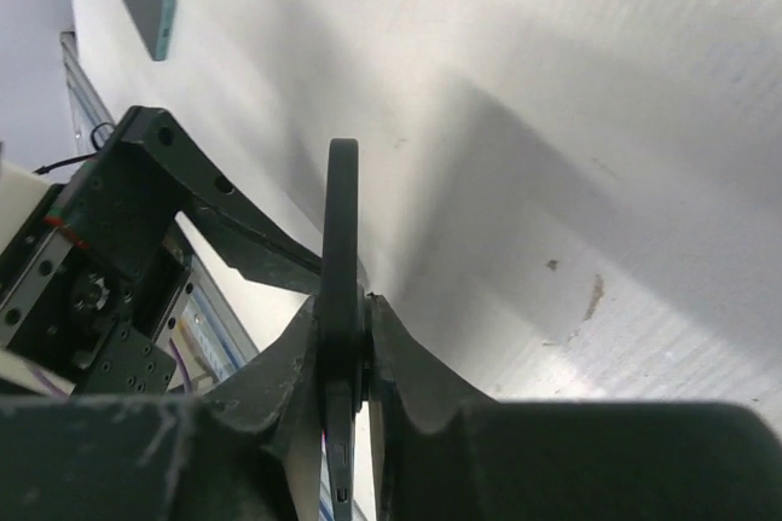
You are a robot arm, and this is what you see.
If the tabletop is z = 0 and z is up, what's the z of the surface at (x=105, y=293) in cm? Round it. roughly 11 cm
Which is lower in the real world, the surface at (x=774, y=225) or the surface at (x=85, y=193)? the surface at (x=774, y=225)
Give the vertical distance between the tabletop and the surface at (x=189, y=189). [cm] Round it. roughly 7 cm
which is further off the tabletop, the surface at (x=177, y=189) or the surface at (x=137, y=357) the surface at (x=137, y=357)
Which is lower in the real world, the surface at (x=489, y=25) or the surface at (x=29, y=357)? the surface at (x=489, y=25)
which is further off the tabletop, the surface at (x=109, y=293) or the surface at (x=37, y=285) the surface at (x=37, y=285)
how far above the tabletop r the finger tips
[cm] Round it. roughly 7 cm
